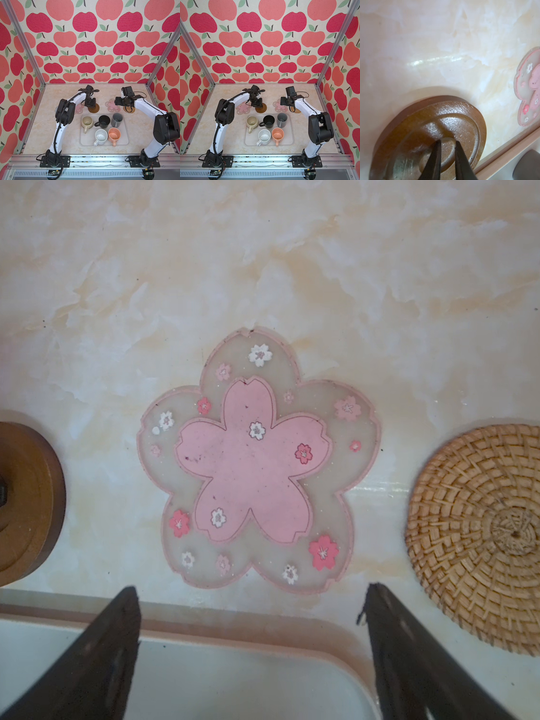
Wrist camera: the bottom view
1. Sideways distance, fingertips to the pink flower coaster @ (257,465)? Measure in millimeters. Return JSON. Positive means right.
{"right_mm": 6}
2. In gripper-forward terms, how far away is the pink flower coaster @ (257,465) from the tips? Measure in millimeters. Return JSON.
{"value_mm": 106}
